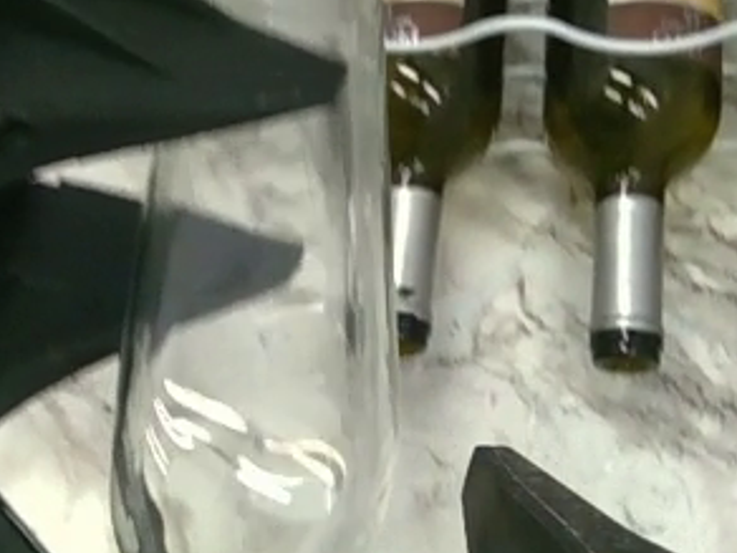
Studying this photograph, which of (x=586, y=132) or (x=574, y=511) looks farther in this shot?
(x=586, y=132)

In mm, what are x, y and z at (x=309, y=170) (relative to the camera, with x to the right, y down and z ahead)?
(-13, -23, 240)

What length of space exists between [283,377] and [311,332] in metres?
0.012

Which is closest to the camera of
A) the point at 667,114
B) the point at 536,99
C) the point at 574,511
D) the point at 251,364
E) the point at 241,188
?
the point at 574,511

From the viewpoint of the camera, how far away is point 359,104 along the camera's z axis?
10.14 inches

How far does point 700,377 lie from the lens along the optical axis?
1.607 ft

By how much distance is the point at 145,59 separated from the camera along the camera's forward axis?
22.7cm

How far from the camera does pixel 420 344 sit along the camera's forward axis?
0.462 metres

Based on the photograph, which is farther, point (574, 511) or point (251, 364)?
point (251, 364)

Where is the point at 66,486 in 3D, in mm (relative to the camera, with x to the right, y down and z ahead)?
(-144, 100, 506)

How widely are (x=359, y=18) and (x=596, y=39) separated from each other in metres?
0.219

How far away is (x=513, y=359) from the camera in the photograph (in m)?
0.503

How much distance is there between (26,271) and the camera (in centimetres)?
26.7

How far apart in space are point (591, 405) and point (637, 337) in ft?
0.196

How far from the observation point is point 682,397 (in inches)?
19.19

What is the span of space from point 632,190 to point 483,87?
0.251 feet

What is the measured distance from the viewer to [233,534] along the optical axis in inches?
7.62

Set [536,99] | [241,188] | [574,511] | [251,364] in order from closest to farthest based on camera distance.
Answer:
[574,511]
[251,364]
[241,188]
[536,99]

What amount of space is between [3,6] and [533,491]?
160mm

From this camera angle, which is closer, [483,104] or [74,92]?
[74,92]

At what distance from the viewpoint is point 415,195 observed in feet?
1.551

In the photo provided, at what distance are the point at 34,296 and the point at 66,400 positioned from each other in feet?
0.899

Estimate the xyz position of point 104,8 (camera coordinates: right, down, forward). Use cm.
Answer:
(-5.8, -5.9, 23.9)
